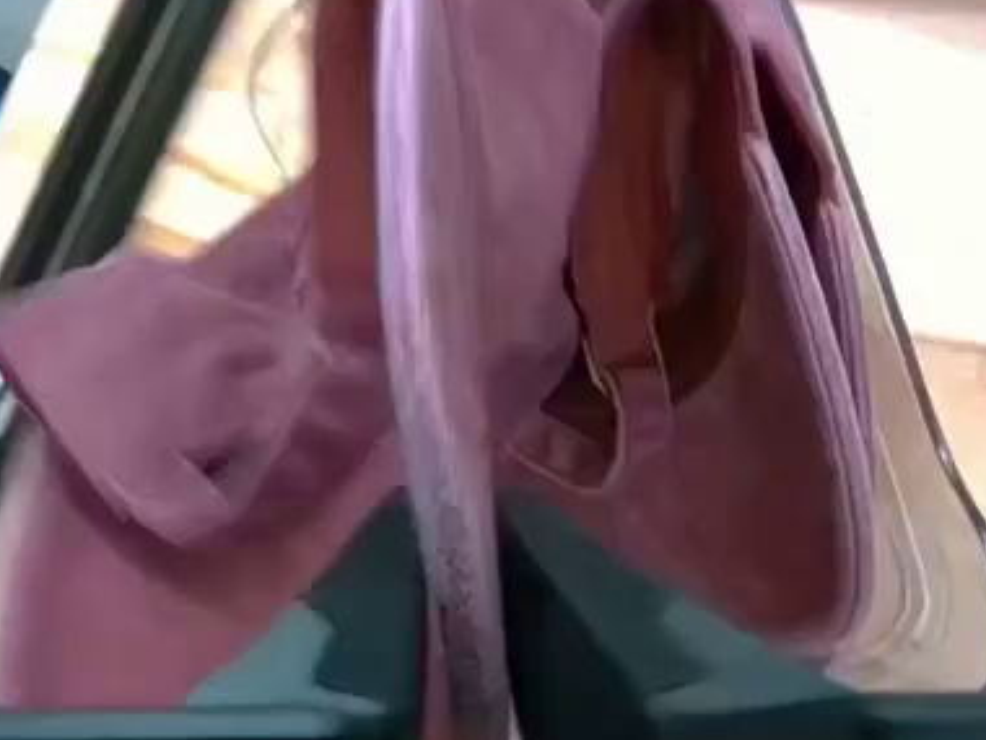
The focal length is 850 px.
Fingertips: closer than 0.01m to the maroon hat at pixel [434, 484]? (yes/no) No.
